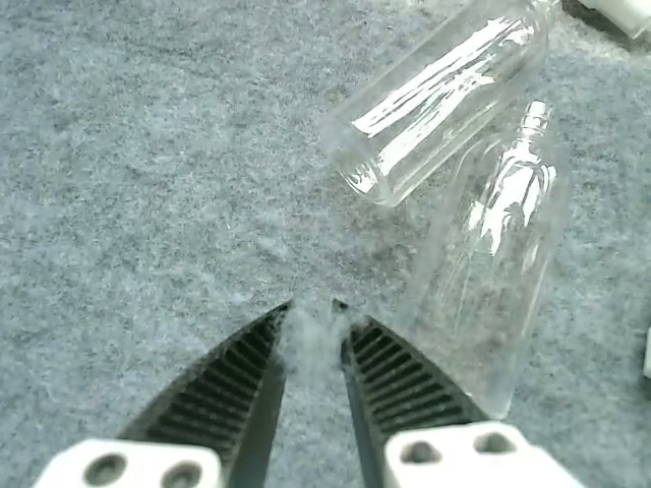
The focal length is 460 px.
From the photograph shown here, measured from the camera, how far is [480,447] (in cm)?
7.6

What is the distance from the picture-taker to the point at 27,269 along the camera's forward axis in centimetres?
18.2

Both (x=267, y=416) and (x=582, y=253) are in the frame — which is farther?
(x=582, y=253)

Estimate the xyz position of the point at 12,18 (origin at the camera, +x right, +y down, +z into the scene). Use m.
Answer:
(-0.151, -0.108, 0.219)

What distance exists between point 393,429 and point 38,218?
0.17 m

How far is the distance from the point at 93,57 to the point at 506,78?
0.18m

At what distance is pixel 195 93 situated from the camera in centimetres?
20.6

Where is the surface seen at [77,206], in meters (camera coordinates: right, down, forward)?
(-0.102, -0.015, 0.190)

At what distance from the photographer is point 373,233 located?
18.5 centimetres

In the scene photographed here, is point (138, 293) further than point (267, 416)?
Yes

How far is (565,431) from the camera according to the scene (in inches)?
6.39

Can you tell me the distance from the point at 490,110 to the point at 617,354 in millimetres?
105

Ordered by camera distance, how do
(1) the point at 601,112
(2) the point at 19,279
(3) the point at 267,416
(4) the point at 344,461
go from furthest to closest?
(1) the point at 601,112
(2) the point at 19,279
(4) the point at 344,461
(3) the point at 267,416

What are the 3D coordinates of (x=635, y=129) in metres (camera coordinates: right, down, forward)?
(0.134, -0.049, 0.198)

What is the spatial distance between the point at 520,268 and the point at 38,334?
18.6 cm

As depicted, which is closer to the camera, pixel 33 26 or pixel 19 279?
pixel 19 279

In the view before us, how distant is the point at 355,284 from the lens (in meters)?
0.18

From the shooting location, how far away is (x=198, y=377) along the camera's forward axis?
0.10 meters

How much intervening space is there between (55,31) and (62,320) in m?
0.14

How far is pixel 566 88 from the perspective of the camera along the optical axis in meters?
0.20

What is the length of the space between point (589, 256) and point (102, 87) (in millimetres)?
219

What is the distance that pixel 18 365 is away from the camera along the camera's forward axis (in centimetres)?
17.1

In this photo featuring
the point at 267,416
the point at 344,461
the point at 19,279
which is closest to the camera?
the point at 267,416
